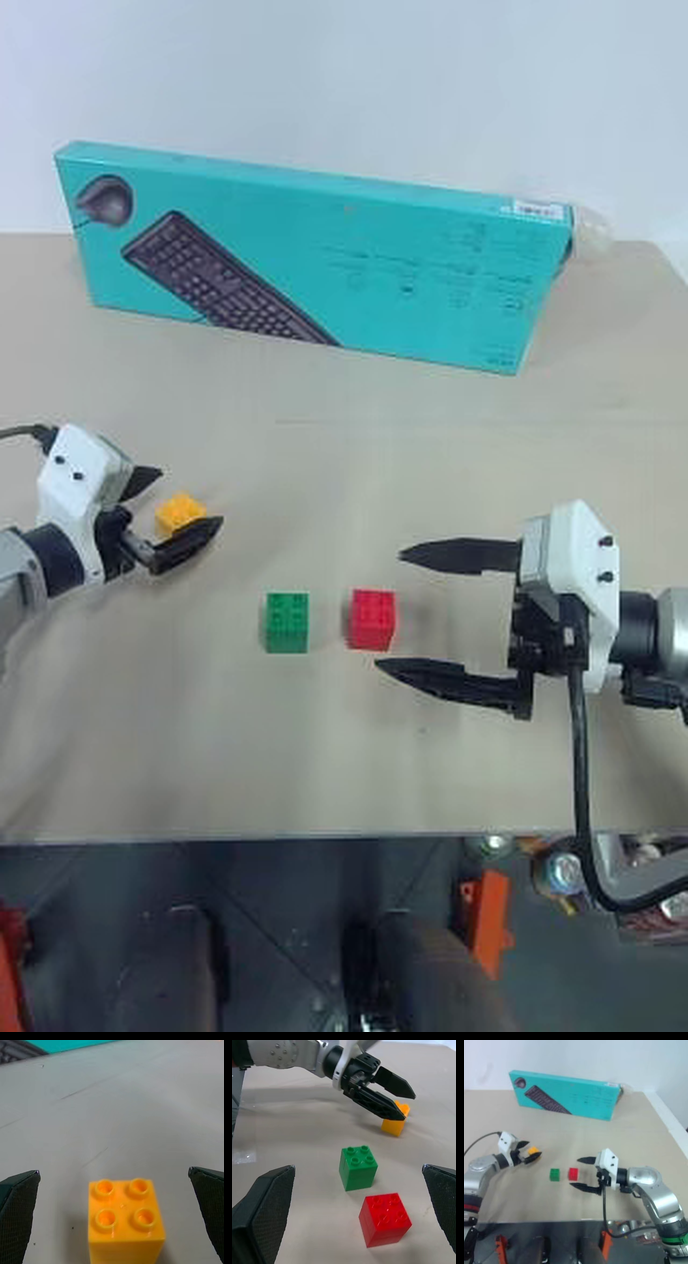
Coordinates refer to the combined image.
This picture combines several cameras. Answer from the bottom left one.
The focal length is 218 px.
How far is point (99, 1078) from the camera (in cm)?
28.9
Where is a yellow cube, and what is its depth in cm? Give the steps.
Location: (125, 1225)
Endpoints: (88, 1227), (163, 1224)
Apparent size = √((163 - 88)² + (1227 - 1224)²) = 75 px
Real size ≈ 3.3 cm
Depth = focal length · real size / apparent size = 218 · 3.3 / 75 = 9.6 cm
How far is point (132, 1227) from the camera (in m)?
0.095
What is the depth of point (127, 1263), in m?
0.106
